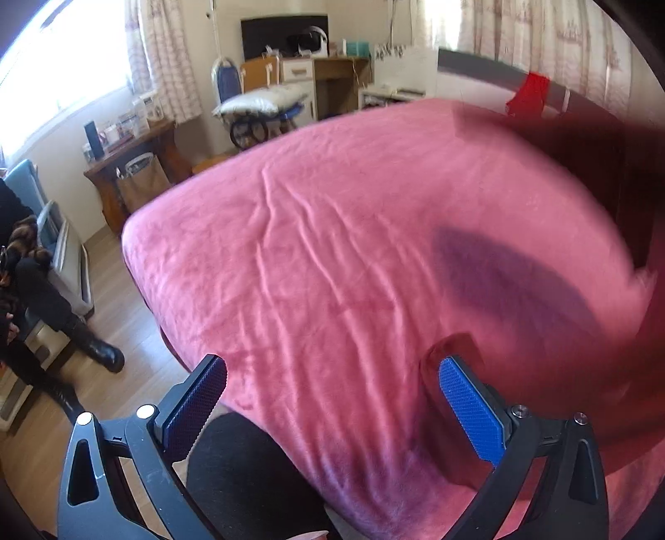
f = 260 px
Which of pixel (263, 237) and pixel (355, 81) is the camera farther from? Answer in a sentence.
Of pixel (263, 237) and pixel (355, 81), the one with the larger depth is pixel (355, 81).
From where the camera is, is pixel (392, 430) the more distant one compared to pixel (181, 134)?
nope
So is pixel (468, 335) further from the camera than 100 millimetres, would you say?
yep
what depth is pixel (264, 346) at
Measure in mm. Answer in a sentence.
Measured from the camera, pixel (264, 346) is 240 millimetres away.
What's the depth of pixel (491, 359) in this frame in mm? Answer in a sentence.
In camera coordinates, pixel (491, 359) has a depth of 213 millimetres.
